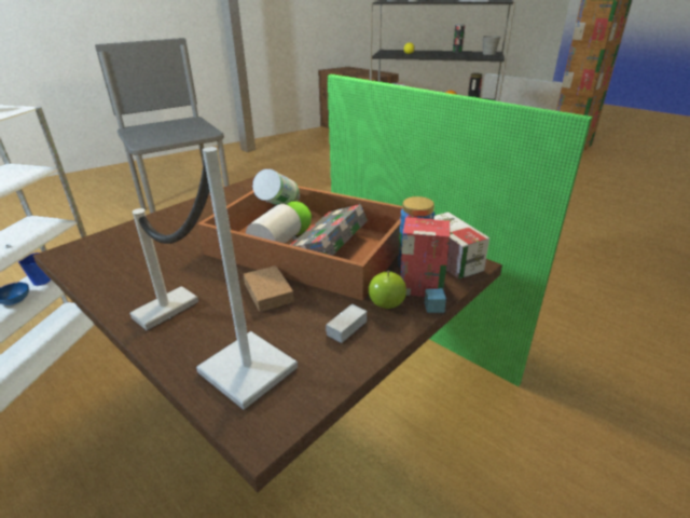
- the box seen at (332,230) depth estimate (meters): 0.921
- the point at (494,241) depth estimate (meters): 1.293
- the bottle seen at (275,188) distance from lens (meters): 0.983
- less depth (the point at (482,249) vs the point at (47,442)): point at (482,249)
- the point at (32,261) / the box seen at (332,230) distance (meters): 1.281
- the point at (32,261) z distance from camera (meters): 1.615
